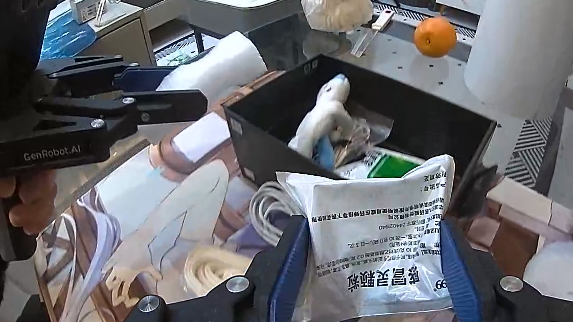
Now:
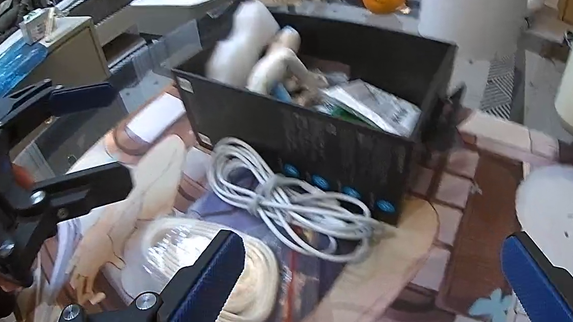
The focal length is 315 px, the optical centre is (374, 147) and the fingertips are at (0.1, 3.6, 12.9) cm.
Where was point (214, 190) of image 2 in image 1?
[253, 225]
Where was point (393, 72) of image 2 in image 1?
[434, 135]
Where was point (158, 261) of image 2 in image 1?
[197, 287]
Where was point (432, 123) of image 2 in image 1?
[465, 193]
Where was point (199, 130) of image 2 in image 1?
[244, 163]
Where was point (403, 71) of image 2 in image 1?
[443, 135]
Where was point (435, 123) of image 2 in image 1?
[468, 192]
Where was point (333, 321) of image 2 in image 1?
out of view
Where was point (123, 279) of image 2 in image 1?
[159, 291]
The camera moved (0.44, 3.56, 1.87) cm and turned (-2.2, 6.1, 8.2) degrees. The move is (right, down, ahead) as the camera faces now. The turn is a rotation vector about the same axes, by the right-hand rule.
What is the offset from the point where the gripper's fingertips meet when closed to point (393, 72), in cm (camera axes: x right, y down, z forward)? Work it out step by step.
Match in image 1: (434, 135)
Lens distortion: small
Without the rotation = (434, 135) rotated by (2.2, -6.1, -8.2) degrees = (397, 117)
Disparity in y = 117 - 72 = 45 px
Pixels from centre = 117 - 147 = -30 px
Depth = (focal length · move down - pixels from centre · move ahead) / disparity = (315 · 3.56 - (-30) · 1.87) / 45 = (1121.4 - (-56.1)) / 45 = 1177.5 / 45 = 26.2 cm
Right of the camera ≈ 1.6 cm
Down from the camera ≈ -6.4 cm
Offset = (right, down, depth) - fingertips = (1.6, -6.4, 26.2) - (0.1, 3.6, 12.9) = (1.5, -10.0, 13.3) cm
Is that point where the fingertips would close? no
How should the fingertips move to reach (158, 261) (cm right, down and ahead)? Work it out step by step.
Match in image 1: (197, 287)
Lens distortion: too large to triangulate
Depth ≈ 13.6 cm
Right of the camera ≈ -12.0 cm
Down from the camera ≈ 6.4 cm
Offset = (right, down, depth) - fingertips = (-12.0, 6.4, 13.6) - (0.1, 3.6, 12.9) = (-12.1, 2.8, 0.7) cm
Is that point where the fingertips would close? no
